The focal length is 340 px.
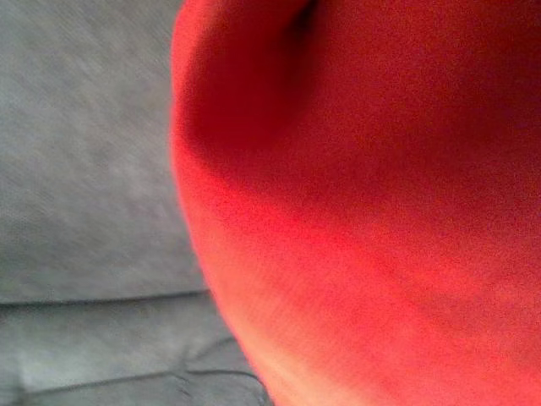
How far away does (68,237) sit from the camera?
0.392 meters

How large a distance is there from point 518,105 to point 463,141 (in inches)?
0.48

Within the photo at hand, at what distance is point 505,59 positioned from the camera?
68mm

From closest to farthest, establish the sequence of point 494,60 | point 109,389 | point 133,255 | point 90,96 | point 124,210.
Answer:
point 494,60, point 90,96, point 124,210, point 133,255, point 109,389

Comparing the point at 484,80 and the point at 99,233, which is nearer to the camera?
the point at 484,80

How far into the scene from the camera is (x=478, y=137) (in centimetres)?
6.9

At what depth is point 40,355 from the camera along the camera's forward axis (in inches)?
19.39

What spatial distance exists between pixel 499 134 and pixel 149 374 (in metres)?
0.617

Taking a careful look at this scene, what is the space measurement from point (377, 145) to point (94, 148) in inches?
12.40

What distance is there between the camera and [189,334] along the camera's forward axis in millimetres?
587

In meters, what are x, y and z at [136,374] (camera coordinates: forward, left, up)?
(0.538, 0.220, -0.279)

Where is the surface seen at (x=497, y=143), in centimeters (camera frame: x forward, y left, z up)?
(6.9, -4.7, 1.2)

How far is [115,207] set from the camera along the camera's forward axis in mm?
375

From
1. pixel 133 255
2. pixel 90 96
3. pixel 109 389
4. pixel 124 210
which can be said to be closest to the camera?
pixel 90 96

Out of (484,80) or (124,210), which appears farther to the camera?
(124,210)

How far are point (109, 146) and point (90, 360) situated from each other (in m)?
0.376

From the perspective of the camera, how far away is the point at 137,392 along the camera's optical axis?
530 millimetres

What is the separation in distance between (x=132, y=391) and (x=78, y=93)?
1.532 ft

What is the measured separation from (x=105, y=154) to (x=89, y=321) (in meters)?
0.335

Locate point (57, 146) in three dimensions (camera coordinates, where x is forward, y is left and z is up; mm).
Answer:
(308, 199, 52)

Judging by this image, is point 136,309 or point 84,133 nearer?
point 84,133

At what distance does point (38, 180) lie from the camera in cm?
32.6

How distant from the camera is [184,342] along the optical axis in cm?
58.1
